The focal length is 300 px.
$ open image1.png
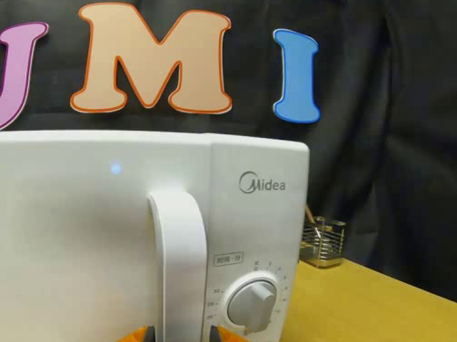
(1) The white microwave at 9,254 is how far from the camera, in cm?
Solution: 10.7
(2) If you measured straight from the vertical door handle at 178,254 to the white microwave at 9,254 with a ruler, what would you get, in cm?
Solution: 8.6
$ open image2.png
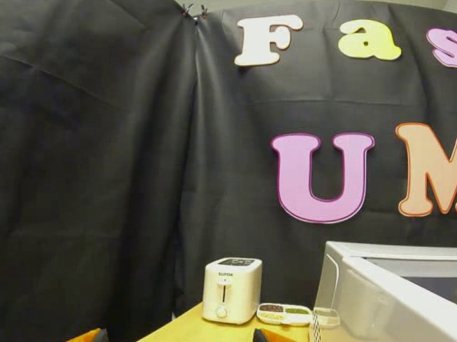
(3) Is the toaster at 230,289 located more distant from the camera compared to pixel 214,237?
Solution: no
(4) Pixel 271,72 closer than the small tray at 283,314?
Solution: no
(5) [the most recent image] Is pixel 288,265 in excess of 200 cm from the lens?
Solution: no
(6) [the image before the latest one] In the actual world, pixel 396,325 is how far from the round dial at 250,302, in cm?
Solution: 31.8
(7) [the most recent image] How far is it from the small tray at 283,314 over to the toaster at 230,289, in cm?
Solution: 18.9
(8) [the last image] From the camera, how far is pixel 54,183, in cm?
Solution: 49.1
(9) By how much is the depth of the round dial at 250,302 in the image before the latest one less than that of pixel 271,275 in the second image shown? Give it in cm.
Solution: 69.6
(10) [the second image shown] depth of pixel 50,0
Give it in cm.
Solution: 47.4
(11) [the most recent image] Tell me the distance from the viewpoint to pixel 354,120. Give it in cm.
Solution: 83.7
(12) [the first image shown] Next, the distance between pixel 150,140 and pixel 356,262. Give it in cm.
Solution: 96.6
